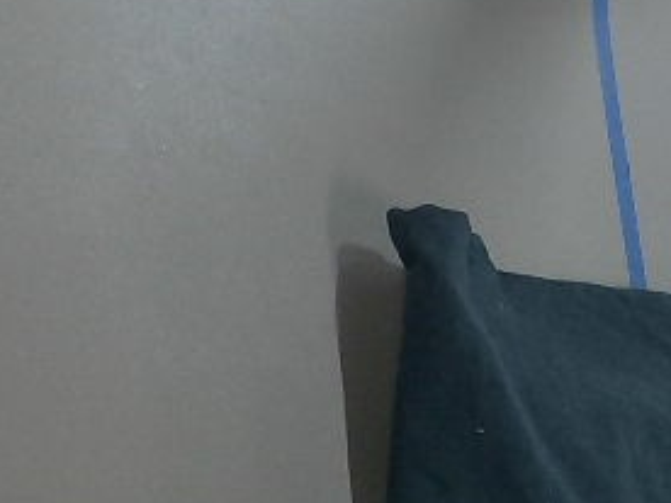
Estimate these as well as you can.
The estimated depth of pixel (64, 390) from the camera is 351 mm.
Measured from the camera, the farther of pixel (23, 239) and pixel (351, 151) is pixel (351, 151).
The actual distance between pixel (210, 273) and pixel (351, 151) is close to 86 mm.
Between pixel (144, 285) and pixel (572, 372), the nearer to the camera turns out to be pixel (144, 285).
